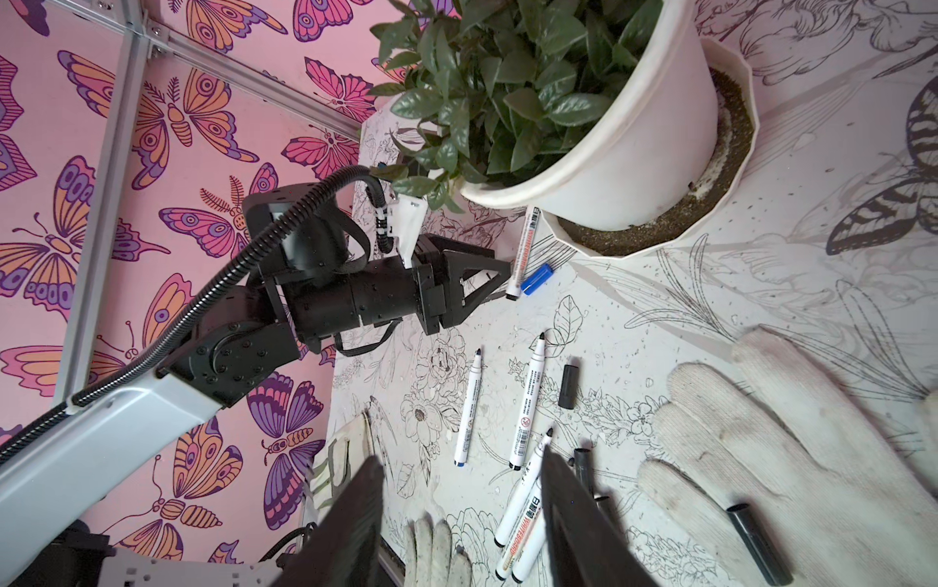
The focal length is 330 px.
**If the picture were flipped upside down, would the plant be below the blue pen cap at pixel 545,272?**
yes

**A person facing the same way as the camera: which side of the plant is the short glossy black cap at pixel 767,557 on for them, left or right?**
right

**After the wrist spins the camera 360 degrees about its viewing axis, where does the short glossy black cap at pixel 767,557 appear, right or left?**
right

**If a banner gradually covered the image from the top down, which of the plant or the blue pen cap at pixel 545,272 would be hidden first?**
the plant

